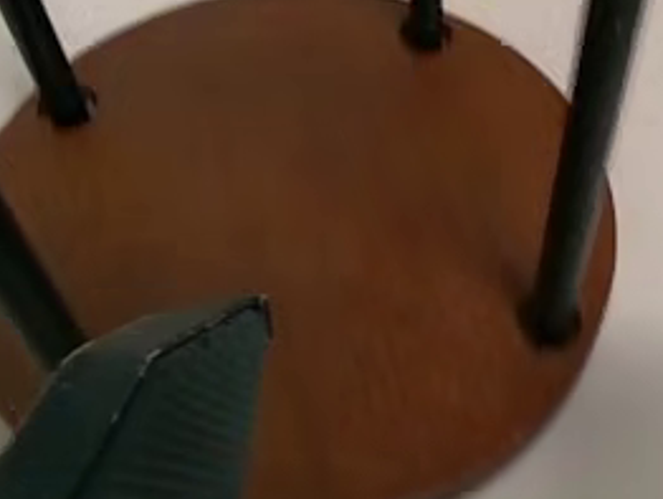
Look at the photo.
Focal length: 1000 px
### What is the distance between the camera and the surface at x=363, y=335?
Maybe 15.5 centimetres.

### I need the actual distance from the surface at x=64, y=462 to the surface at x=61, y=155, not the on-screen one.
roughly 12.1 centimetres

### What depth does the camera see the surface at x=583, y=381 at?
It's about 15.5 centimetres away.

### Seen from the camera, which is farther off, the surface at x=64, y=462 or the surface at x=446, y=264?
The surface at x=446, y=264 sits farther back.

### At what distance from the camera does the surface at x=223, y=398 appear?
That's 9.2 centimetres.

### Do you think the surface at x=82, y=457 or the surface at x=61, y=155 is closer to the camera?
The surface at x=82, y=457, by the look of it.

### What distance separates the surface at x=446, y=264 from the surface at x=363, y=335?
It's about 1.8 centimetres.

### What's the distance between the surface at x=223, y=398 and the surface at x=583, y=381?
The distance is about 8.0 centimetres.

